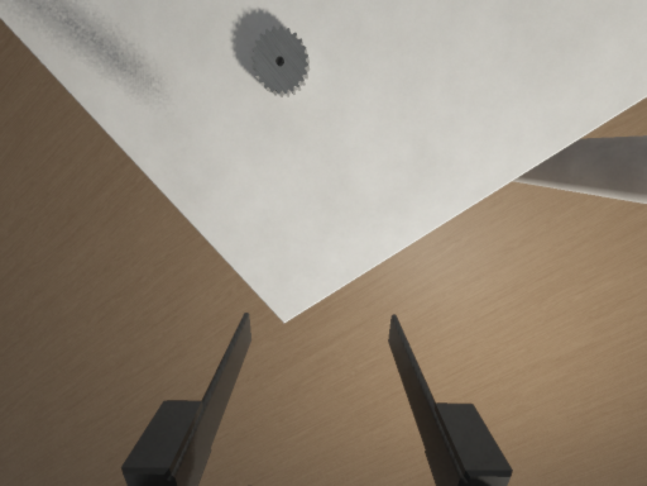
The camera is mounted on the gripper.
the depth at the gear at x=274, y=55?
Somewhere near 205 millimetres.
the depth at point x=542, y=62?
Somewhere near 216 millimetres.
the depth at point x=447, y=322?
Somewhere near 1306 millimetres.
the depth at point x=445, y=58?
Somewhere near 217 millimetres.
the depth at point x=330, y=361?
Somewhere near 1405 millimetres.
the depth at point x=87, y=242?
Somewhere near 1183 millimetres.
